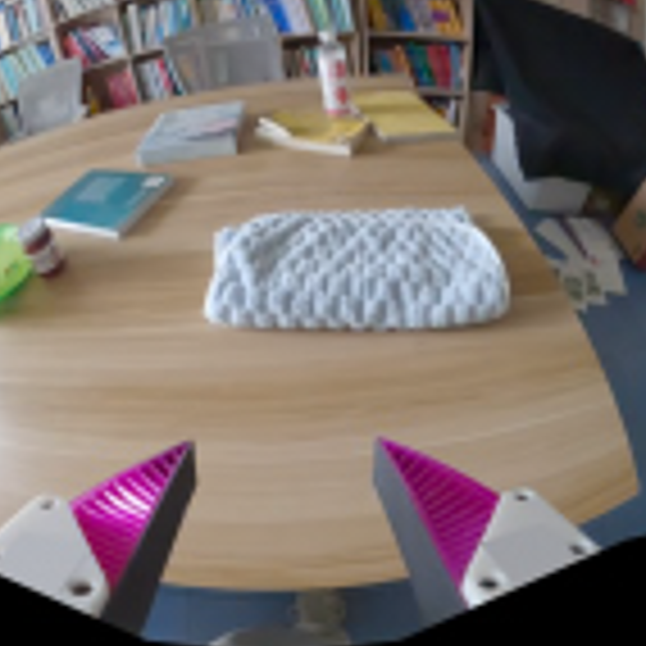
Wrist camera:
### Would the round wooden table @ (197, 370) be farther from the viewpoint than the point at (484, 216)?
no

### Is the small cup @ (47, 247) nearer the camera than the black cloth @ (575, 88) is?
yes

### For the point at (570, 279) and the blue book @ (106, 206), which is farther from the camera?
the point at (570, 279)

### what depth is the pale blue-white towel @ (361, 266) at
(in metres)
0.456 m

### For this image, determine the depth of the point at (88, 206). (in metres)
0.611 m

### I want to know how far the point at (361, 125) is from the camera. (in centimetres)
74.1 cm

